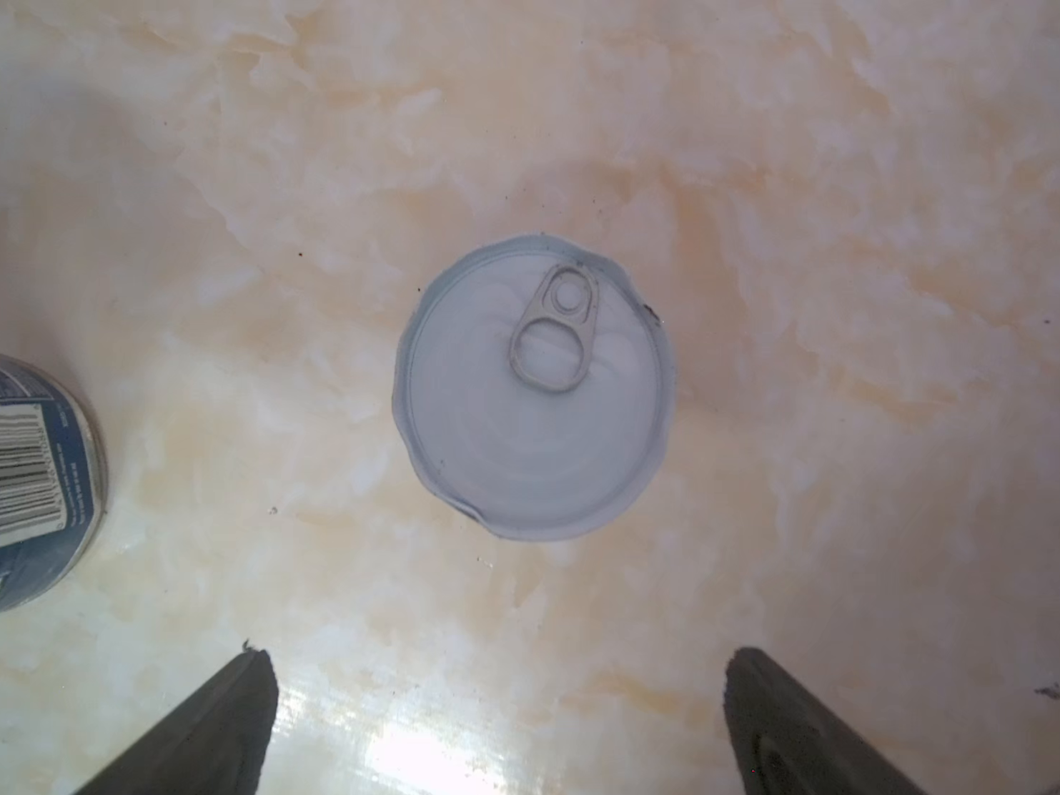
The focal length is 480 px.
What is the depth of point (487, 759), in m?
0.185
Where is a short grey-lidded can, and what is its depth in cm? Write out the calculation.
Position in the image: (532, 388)
Endpoints: (475, 519), (600, 255)
Apparent size = √((600 - 475)² + (519 - 255)²) = 292 px
Physical size ≈ 7.2 cm
Distance = focal length · physical size / apparent size = 480 · 7.2 / 292 = 11.8 cm
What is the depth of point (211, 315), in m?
0.175
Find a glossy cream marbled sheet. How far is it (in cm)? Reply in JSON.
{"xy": [166, 198], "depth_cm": 17.3}
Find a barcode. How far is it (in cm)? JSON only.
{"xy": [8, 427], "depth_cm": 13.8}
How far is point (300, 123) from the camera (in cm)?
17.8
